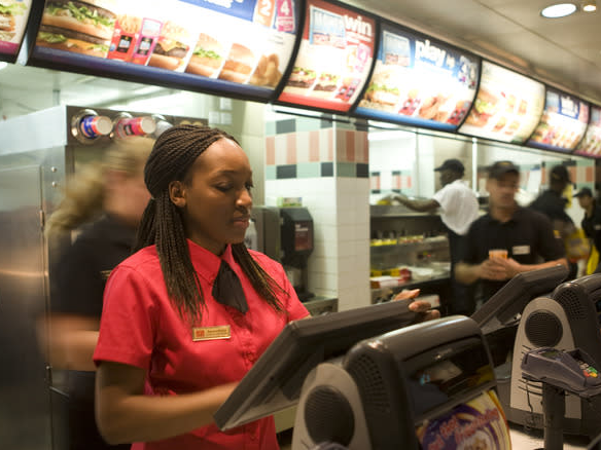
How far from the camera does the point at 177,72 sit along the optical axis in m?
3.01

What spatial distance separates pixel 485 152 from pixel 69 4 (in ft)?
24.7

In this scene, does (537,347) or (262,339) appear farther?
(537,347)

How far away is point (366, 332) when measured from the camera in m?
1.01

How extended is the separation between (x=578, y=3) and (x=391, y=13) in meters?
1.44

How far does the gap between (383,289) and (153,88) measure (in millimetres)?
4580

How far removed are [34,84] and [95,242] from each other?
663 centimetres

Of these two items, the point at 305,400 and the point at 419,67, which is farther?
the point at 419,67

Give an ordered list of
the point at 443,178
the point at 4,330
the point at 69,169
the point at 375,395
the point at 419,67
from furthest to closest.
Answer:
the point at 443,178 > the point at 419,67 > the point at 4,330 > the point at 69,169 > the point at 375,395

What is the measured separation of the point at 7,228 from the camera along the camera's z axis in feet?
10.5

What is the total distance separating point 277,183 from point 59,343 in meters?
2.94

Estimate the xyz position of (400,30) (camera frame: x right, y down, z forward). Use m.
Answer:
(0.75, -1.46, 4.19)

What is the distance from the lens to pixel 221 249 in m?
1.37

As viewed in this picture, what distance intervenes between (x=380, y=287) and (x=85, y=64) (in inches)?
118

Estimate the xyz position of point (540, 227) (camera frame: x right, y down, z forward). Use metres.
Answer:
(1.46, 0.02, 3.39)

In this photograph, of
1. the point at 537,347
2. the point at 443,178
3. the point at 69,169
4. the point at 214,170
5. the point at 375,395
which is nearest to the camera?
the point at 375,395

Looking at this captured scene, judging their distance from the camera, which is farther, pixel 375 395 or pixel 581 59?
pixel 581 59

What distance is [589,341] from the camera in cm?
149

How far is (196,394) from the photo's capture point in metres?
1.11

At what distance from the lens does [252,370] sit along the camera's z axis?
908 millimetres

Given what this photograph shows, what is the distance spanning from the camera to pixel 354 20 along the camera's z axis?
3.85 meters

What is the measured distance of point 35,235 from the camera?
9.66 ft

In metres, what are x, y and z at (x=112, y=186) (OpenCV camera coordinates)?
(-0.70, -0.14, 2.11)
